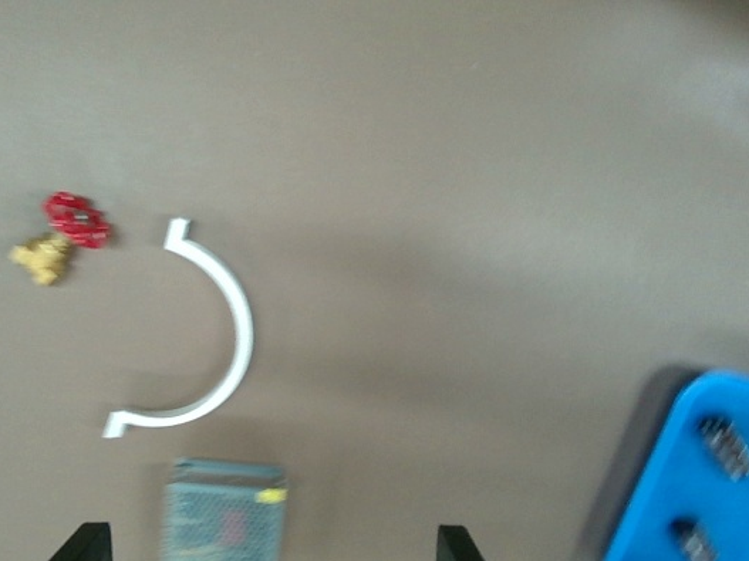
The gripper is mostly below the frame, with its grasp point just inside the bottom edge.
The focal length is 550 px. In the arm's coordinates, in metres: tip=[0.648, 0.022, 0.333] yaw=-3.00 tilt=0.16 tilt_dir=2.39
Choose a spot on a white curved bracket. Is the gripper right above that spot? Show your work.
White curved bracket: at (179, 244)
Going straight down, the gripper lands at: (258, 337)
Error right in the image ~ -0.061 m
Error up in the image ~ 0.083 m
Image right, in the arm's axes = (cos(yaw), sin(yaw)) = (cos(-3.00), sin(-3.00)) = (-0.990, -0.141)
Image up, in the arm's axes = (-sin(yaw), cos(yaw)) = (0.141, -0.990)
Move = error right * image right + error up * image up = -0.061 * (-0.990, -0.141) + 0.083 * (0.141, -0.990) = (0.072, -0.074) m
Target = tip + move = (0.648, 0.022) + (0.072, -0.074) = (0.720, -0.052) m
Length of the move = sqrt(0.072**2 + (-0.074)**2) = 0.103 m
Lined up (within 0.02 m)? 0.103 >= 0.02, so no
